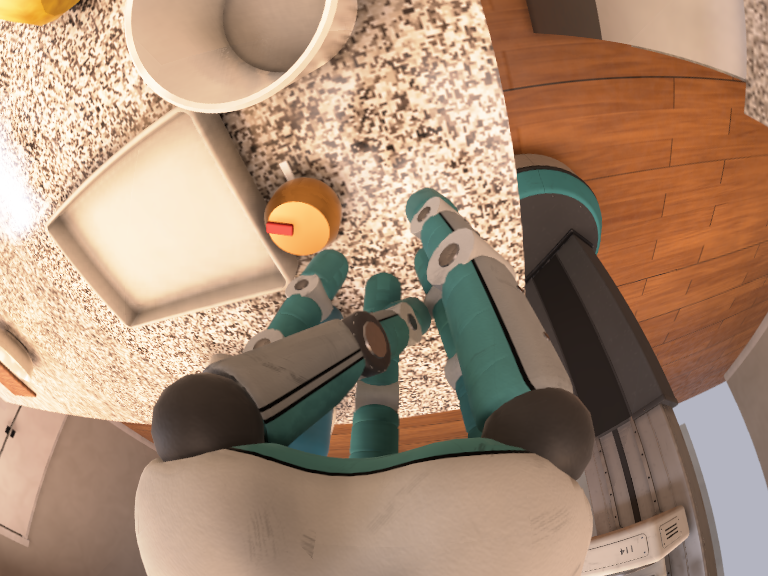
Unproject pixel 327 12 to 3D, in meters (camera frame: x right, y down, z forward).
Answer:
(-0.019, -0.091, 0.081)

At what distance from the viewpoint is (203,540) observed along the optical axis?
0.084 feet

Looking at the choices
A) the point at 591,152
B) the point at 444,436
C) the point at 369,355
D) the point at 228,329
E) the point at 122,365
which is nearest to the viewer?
the point at 369,355

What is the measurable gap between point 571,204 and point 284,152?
3.329 ft

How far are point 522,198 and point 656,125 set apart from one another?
0.79 metres

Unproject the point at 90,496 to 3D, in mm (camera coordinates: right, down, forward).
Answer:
(-3996, 2839, 2546)

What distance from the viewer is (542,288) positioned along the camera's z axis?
1064mm

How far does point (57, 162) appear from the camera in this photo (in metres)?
0.19

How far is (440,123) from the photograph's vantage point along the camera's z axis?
191 millimetres

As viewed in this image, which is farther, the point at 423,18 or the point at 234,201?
the point at 234,201

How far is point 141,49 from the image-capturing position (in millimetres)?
84

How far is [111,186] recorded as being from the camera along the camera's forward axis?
0.21 meters

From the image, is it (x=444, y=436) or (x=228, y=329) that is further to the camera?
(x=444, y=436)

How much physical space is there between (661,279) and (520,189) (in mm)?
1356

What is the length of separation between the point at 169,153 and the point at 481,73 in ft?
0.73

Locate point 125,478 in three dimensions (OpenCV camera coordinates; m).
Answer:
(-3.833, 2.824, 3.237)

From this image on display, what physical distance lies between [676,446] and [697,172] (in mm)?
1370

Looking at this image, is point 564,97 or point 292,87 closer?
point 292,87

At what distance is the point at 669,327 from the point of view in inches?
69.88

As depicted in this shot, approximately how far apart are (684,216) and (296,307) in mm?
1940

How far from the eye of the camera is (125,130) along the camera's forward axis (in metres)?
0.18

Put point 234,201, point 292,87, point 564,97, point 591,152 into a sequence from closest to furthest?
point 292,87 < point 234,201 < point 564,97 < point 591,152

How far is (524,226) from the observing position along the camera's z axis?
1006 mm
